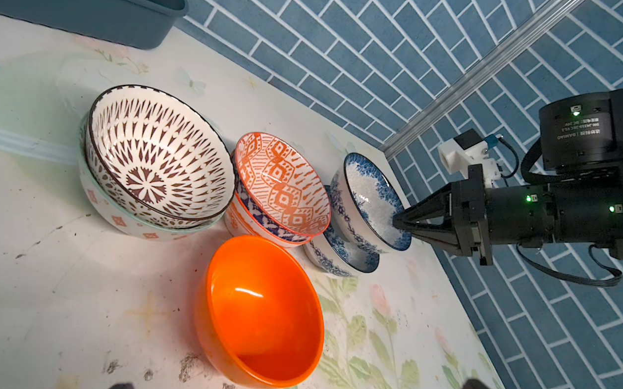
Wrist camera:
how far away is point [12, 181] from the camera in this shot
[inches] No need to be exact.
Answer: About 9 in.
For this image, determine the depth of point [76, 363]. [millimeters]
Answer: It's about 194 mm away.
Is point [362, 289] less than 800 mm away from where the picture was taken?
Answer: Yes
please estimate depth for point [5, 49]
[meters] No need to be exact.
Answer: About 0.27 m from the camera.
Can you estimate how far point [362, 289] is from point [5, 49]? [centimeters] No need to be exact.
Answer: They're about 45 cm apart.
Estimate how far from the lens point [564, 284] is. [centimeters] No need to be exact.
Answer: The camera is 64 cm from point [564, 284].
